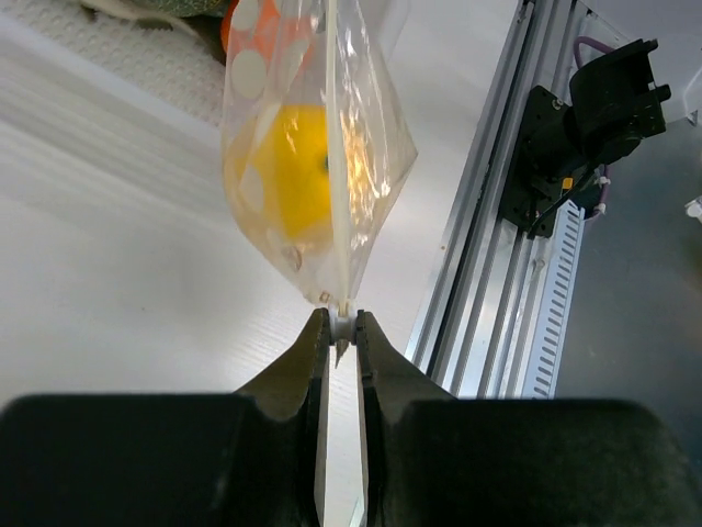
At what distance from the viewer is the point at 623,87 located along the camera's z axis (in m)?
0.371

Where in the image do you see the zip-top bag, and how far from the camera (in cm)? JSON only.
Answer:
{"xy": [373, 143], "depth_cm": 14.7}

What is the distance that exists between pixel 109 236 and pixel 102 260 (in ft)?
0.063

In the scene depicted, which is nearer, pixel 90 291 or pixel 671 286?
pixel 90 291

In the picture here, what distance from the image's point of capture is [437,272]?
421mm

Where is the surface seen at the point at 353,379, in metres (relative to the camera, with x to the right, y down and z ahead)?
(0.001, 0.095, 0.363)

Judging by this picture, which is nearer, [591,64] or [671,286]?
[591,64]

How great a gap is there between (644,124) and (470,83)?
19.5cm

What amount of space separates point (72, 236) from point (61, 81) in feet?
0.420

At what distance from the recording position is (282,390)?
0.080 metres

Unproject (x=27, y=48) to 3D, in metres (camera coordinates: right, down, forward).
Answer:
(-0.180, -0.121, 0.235)

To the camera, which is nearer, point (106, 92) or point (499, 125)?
point (106, 92)

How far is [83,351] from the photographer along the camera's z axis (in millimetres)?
297

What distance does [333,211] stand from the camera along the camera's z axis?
0.441 ft

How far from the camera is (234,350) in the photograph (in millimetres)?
334

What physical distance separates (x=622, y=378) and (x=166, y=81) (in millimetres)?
554

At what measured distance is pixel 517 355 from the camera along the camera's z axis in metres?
0.429

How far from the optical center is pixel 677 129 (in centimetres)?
63.6
